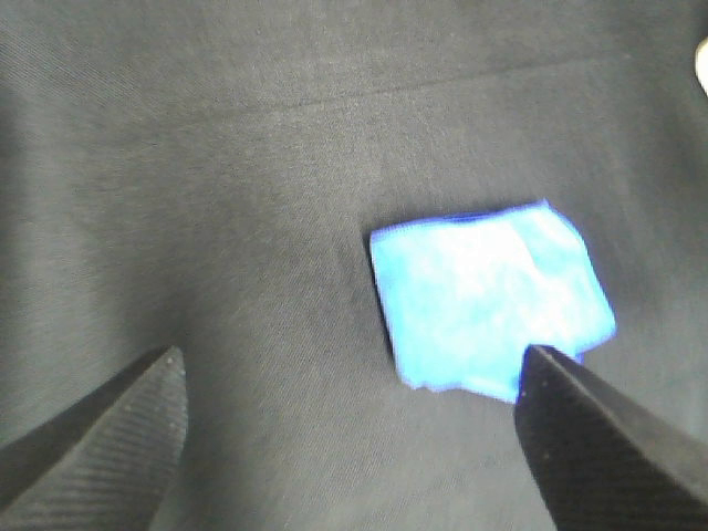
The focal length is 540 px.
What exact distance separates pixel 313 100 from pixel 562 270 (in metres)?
0.233

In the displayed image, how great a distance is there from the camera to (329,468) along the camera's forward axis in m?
0.381

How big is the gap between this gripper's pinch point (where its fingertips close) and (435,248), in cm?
26.9

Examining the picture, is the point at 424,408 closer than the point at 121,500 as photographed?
No

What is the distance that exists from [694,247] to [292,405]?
0.389 m

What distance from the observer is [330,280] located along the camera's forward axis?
40.3cm

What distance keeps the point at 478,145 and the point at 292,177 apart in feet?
0.529

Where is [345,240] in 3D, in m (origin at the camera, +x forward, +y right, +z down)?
(0.411, -0.005, -0.001)

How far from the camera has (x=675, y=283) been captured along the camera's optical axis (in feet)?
1.607

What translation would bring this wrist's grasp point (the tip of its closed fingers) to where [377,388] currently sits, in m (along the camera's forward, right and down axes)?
(0.279, 0.019, 0.076)

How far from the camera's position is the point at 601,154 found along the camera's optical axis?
0.490 metres

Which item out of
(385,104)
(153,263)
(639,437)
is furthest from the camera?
(385,104)

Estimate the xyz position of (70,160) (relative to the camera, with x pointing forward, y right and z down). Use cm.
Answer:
(36.6, -18.7, -5.3)

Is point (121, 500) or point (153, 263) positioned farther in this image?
point (153, 263)

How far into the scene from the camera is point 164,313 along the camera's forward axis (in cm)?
36.8

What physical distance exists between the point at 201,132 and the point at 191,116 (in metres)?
0.013

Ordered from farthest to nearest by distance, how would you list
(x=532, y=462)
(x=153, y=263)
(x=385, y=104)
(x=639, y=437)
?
(x=385, y=104) → (x=153, y=263) → (x=532, y=462) → (x=639, y=437)

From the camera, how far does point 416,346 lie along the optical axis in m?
0.372

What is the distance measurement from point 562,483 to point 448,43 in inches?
16.64

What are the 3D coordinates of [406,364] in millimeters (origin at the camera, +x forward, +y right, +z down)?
(379, 38, 86)

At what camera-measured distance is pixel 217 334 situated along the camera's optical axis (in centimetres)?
37.5

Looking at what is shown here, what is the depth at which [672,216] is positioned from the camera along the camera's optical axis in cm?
50.1

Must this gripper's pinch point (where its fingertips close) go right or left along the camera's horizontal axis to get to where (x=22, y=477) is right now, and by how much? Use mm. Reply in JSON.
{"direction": "left", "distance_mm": 42}

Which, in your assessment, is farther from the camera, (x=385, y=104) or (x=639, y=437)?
(x=385, y=104)

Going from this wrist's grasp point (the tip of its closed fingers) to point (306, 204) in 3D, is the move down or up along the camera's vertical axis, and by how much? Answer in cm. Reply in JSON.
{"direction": "up", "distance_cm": 6.0}

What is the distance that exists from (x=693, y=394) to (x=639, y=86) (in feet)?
0.921

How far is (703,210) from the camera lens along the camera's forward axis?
0.513m
